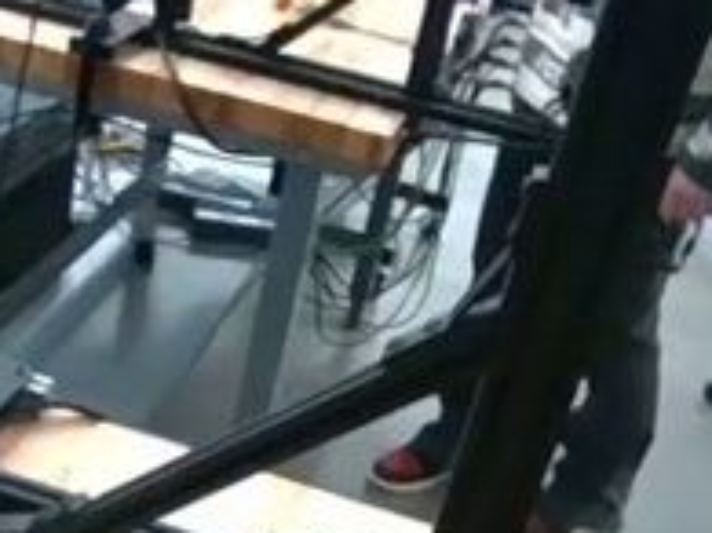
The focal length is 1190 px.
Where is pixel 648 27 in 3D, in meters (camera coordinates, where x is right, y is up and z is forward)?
(0.104, 0.085, 0.452)

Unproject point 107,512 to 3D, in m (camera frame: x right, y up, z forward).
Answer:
(-0.131, -0.130, 0.604)

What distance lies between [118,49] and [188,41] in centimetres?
9.8

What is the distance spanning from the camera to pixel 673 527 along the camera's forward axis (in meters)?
2.49

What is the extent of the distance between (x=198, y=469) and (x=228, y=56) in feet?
3.73

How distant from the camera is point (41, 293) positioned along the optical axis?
250.6 centimetres

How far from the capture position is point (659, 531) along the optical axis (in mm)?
2475

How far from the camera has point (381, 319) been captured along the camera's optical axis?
289.1 cm

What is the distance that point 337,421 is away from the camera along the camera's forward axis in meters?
0.55

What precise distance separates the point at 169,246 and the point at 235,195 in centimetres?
20.7

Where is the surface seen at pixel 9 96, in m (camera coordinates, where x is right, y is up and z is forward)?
(-0.573, 0.278, 1.938)

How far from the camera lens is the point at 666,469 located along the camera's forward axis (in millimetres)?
2715

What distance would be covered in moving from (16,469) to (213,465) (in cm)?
20.7

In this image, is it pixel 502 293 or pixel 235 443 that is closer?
pixel 502 293

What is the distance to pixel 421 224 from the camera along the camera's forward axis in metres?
3.11

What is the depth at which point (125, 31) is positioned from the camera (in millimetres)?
1631

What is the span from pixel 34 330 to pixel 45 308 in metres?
0.11

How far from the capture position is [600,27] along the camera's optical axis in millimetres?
464

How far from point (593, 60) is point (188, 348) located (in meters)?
2.09
